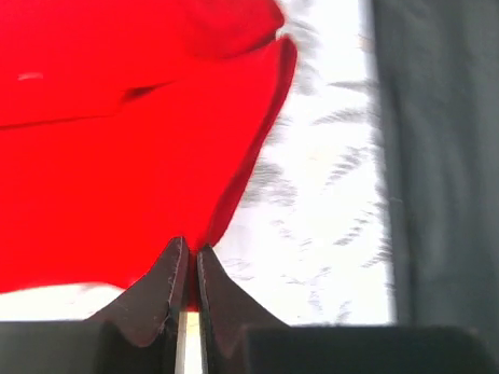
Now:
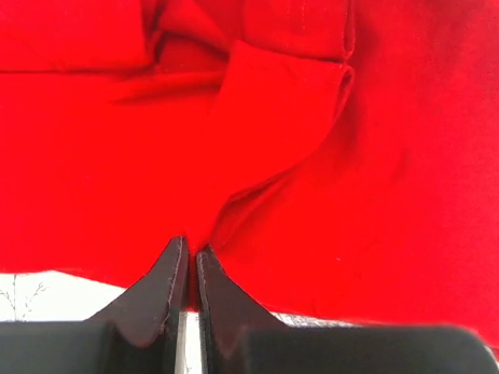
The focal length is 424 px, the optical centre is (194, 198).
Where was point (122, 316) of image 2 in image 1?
on the gripper
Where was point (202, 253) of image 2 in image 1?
on the gripper
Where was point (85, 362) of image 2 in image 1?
on the gripper
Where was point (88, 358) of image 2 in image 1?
on the gripper
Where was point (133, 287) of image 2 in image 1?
on the gripper
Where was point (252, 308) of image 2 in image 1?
on the gripper
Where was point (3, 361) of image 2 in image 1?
on the gripper
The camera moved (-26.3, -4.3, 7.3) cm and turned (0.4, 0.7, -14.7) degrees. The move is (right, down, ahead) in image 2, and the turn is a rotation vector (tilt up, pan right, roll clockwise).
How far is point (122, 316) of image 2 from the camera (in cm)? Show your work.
In image 1: it moves with the camera, so can't triangulate
Estimated depth ≈ 8.2 cm
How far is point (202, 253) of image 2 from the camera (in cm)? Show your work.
In image 1: it moves with the camera, so can't triangulate
Estimated depth ≈ 12.7 cm
